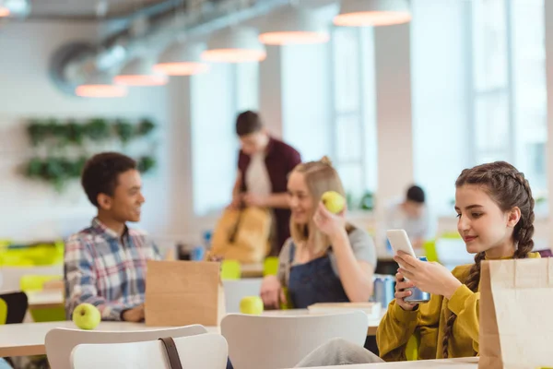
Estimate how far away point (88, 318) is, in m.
3.549
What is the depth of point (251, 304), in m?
3.750
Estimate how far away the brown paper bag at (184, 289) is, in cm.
362.5
